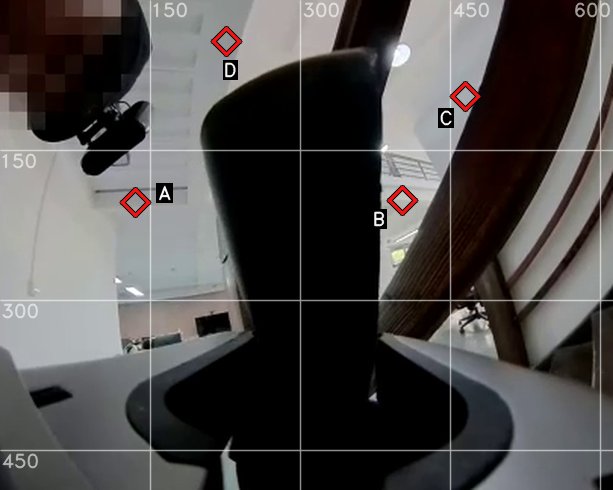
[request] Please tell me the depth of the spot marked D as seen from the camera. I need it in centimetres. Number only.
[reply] 99.8
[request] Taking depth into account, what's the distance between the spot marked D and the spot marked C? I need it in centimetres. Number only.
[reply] 157.5
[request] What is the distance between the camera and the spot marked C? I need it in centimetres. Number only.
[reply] 115.0
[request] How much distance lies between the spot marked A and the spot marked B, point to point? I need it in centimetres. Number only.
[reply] 418.1
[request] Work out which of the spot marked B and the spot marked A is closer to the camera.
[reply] spot marked A
